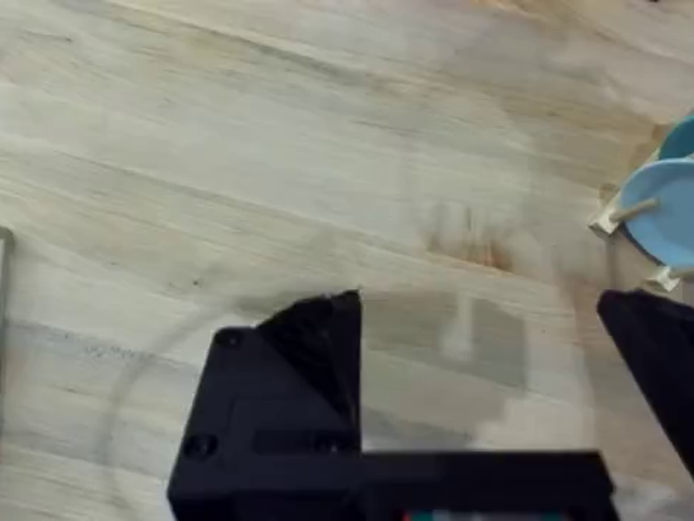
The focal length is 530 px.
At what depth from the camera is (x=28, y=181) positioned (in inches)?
17.34

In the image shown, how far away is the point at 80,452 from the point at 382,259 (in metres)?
0.281

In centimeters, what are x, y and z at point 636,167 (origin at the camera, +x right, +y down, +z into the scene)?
(25.4, -8.1, 45.4)

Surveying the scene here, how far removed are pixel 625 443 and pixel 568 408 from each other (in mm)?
54

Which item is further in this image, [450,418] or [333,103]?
[333,103]

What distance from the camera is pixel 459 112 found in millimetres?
457

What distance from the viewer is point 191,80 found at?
45.5 centimetres

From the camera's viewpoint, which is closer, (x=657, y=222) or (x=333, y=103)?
(x=657, y=222)

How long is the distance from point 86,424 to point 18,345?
83 mm

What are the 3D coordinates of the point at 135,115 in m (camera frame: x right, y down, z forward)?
(-0.178, -0.122, 0.450)

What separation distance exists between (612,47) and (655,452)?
352mm

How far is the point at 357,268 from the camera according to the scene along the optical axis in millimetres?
437

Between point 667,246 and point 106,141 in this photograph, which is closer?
point 667,246

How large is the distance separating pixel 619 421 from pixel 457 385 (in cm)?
13.7

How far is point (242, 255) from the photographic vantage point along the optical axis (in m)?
0.436

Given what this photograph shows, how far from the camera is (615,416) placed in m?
0.426

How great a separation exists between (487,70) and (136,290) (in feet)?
1.157

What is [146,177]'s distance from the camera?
443mm

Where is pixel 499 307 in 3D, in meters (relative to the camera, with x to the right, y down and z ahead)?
(0.127, 0.039, 0.435)

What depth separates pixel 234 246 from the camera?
0.437 m

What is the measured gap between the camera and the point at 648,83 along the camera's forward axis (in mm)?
465
